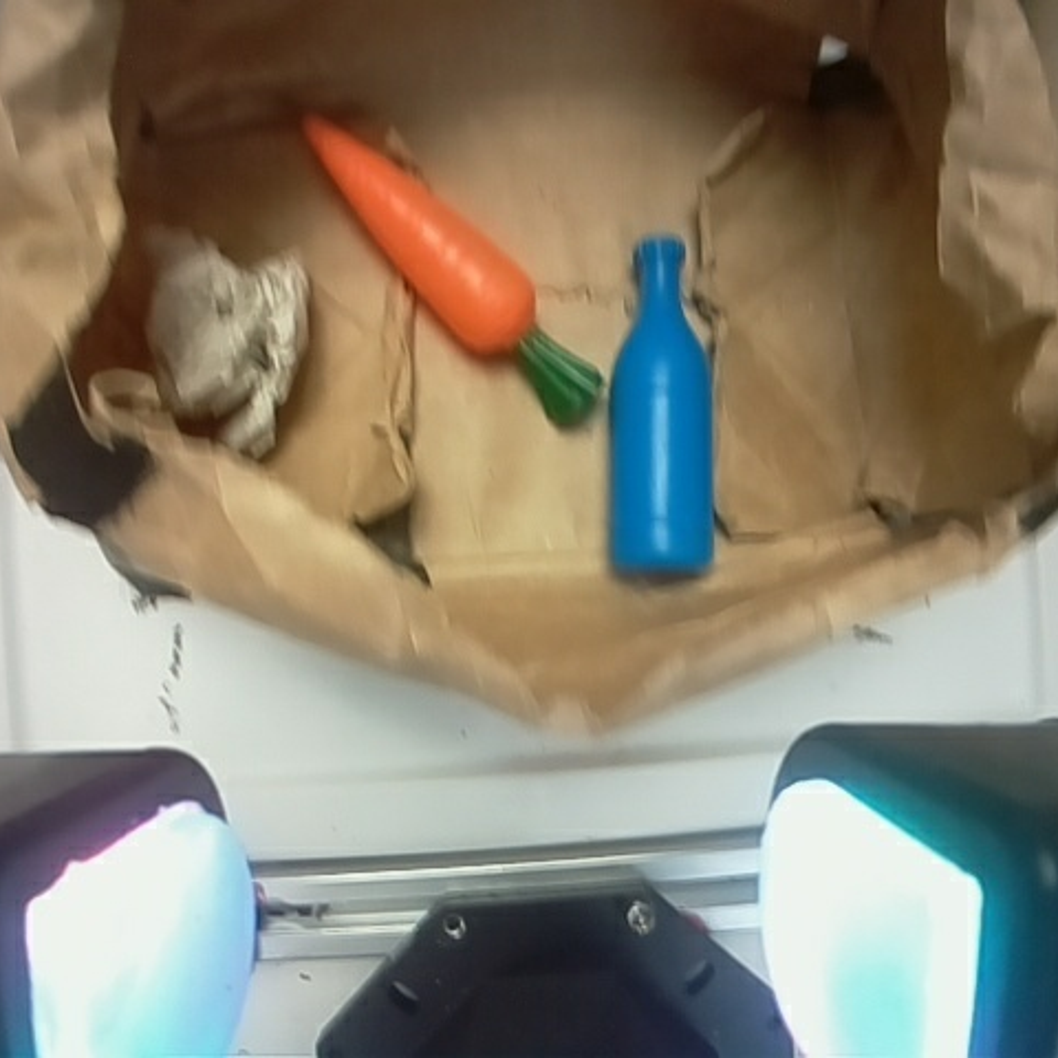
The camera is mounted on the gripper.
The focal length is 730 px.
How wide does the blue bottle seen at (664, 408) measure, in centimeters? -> 3.1 cm.
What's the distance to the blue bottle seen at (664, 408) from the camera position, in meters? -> 0.224 m.
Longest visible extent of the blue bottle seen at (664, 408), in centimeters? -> 10.9 cm.
